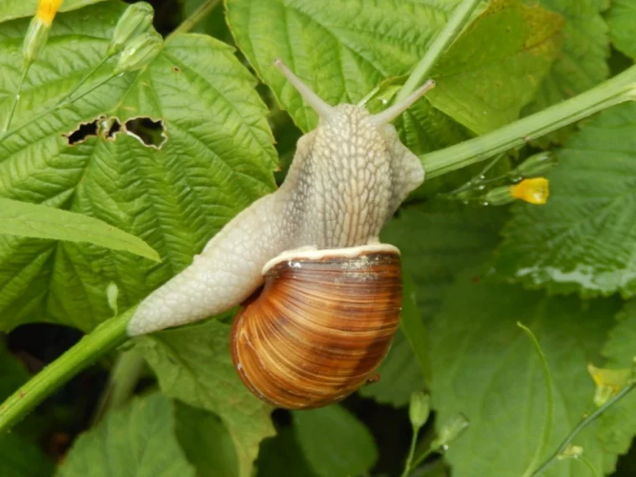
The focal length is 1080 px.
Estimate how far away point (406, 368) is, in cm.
29.1
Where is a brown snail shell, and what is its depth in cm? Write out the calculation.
Position in the image: (319, 324)
Opposite edges: (248, 387), (397, 252)
Apparent span = sqrt((397 - 248)**2 + (387 - 252)**2) = 201 px
Physical span ~ 4.0 cm
Distance = focal length * physical span / apparent span = 1080 * 4.0 / 201 = 21.5 cm
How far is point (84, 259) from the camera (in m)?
0.22
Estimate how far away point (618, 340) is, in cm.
24.5
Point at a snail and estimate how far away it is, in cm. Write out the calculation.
Position in the image: (308, 264)
Opposite edges: (245, 384), (426, 83)
Apparent span = sqrt((426 - 245)**2 + (384 - 83)**2) = 351 px
Physical span ~ 7.1 cm
Distance = focal length * physical span / apparent span = 1080 * 7.1 / 351 = 21.8 cm
